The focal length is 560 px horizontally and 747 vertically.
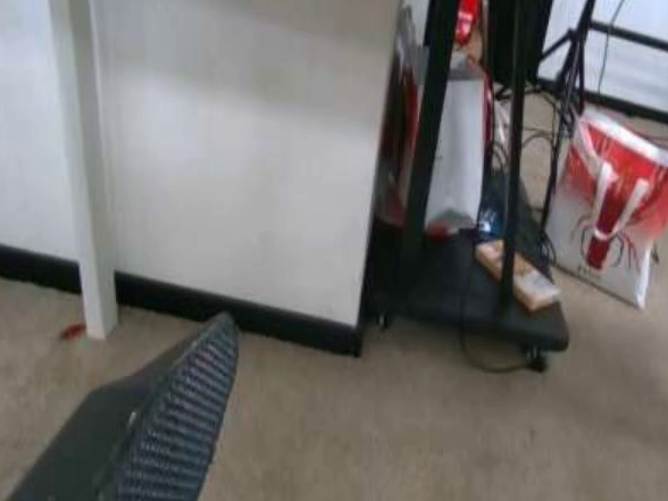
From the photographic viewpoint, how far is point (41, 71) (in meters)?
0.922

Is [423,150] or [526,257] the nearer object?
[423,150]

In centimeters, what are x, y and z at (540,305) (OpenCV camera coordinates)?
(41.8, 8.4, 106.4)

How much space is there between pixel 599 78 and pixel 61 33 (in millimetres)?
2601

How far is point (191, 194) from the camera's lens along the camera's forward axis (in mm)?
956

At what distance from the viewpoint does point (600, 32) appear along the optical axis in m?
2.511

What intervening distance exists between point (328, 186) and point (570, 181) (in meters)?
0.712

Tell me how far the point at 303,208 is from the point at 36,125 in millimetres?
433

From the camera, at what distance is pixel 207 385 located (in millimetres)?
107

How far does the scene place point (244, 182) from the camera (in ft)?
3.067

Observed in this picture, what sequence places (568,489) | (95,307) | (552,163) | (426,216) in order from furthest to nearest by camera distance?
(552,163) > (426,216) > (95,307) > (568,489)

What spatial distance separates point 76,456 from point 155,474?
11 millimetres

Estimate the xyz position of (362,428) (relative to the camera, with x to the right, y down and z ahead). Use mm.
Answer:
(51, 218, 893)

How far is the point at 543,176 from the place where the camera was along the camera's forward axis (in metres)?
1.748

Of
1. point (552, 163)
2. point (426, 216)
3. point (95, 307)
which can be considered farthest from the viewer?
point (552, 163)

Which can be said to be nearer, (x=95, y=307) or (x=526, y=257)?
(x=95, y=307)

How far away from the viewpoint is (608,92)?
270.4 cm

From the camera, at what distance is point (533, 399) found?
0.991m

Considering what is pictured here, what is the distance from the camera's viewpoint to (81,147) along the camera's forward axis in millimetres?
847

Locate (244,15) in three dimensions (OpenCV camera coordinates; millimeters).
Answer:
(-125, -257, 839)

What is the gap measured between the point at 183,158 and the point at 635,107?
257.5 cm

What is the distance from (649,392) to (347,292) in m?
0.648
